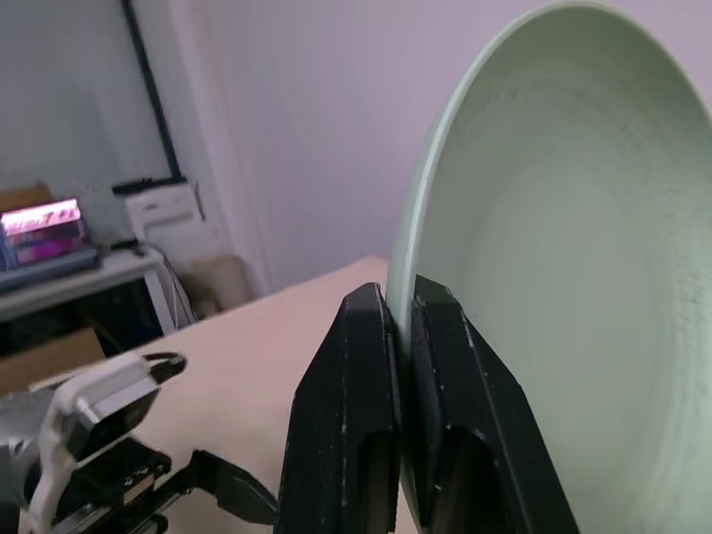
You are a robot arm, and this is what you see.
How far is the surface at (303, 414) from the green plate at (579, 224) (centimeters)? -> 13.4 centimeters
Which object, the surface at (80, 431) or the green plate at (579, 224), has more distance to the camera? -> the surface at (80, 431)
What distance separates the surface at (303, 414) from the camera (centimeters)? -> 6.3 centimeters
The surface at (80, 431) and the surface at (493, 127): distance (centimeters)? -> 21.5 centimeters
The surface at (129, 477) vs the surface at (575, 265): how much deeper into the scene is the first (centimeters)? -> 7.7 centimeters
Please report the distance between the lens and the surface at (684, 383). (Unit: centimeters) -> 17.3 centimeters
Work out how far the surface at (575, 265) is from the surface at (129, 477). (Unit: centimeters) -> 24.0 centimeters
